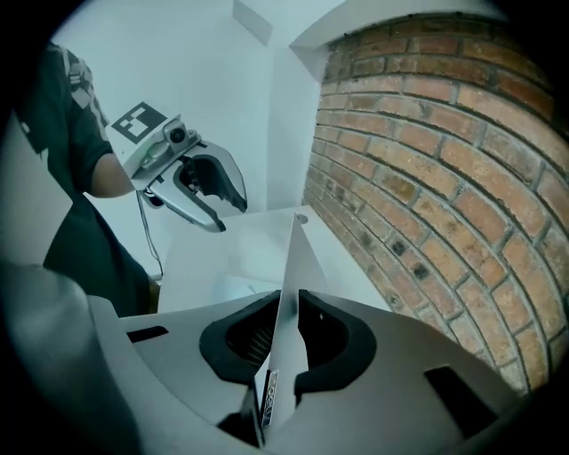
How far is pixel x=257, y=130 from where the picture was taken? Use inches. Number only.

17.9

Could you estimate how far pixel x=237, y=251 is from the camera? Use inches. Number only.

16.3

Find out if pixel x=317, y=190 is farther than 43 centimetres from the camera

Yes.

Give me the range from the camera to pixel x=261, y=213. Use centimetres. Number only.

57.0

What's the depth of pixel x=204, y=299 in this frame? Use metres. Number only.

0.296

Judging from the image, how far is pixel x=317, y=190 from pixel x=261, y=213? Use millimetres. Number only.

262

